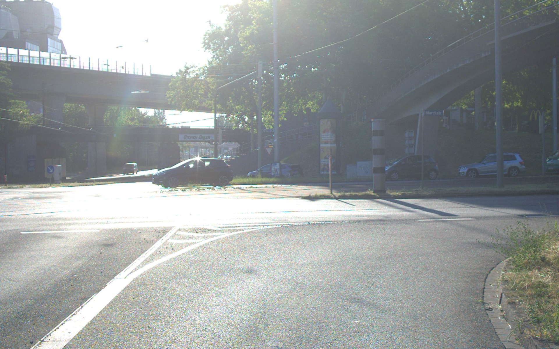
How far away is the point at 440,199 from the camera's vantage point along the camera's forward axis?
31.4 meters

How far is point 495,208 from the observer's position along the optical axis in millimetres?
26898

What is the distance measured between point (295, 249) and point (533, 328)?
7777 mm

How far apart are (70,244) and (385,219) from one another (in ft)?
27.4

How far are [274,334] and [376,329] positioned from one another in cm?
98

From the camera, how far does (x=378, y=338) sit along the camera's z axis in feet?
27.7

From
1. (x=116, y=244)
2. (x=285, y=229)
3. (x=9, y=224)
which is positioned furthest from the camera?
(x=9, y=224)

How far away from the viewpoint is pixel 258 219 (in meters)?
22.6

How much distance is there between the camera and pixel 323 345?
8.15m

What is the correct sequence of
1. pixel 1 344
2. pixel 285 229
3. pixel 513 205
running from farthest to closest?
pixel 513 205 > pixel 285 229 > pixel 1 344

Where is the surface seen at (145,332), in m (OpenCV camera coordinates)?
(-1.10, 1.34, 8.33)

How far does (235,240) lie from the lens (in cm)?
1737

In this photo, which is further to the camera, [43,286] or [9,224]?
[9,224]

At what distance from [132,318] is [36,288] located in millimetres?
2492

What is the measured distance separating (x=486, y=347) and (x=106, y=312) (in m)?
3.66

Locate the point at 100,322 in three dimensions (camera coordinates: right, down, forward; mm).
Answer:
(-1578, 1340, 8877)

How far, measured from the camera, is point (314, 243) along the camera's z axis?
1686 cm

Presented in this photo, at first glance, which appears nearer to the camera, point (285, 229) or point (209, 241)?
point (209, 241)

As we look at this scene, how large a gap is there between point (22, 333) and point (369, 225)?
13130mm

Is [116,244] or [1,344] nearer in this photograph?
[1,344]

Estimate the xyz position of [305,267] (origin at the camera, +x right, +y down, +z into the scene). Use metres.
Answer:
(0.38, 1.29, 13.44)

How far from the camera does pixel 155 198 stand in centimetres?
3193

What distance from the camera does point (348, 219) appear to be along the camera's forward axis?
74.5ft
